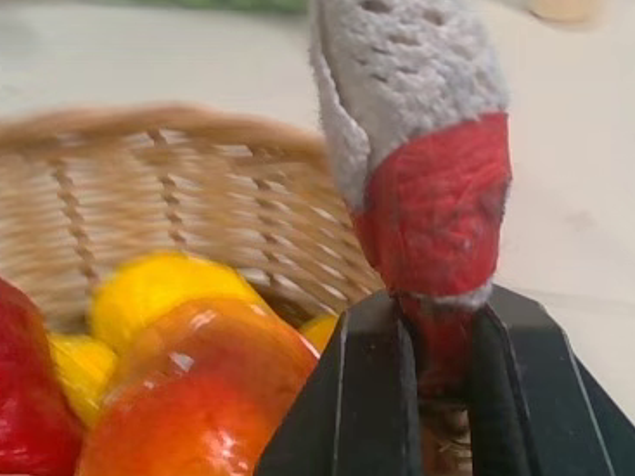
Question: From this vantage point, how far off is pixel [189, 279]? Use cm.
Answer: 21.5 cm

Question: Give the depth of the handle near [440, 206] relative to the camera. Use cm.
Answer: 7.2 cm

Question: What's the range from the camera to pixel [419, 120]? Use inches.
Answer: 2.8 in

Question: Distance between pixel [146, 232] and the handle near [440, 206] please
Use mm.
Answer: 198 mm

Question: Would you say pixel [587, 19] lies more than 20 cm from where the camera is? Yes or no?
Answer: yes

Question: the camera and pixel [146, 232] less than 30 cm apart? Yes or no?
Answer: yes

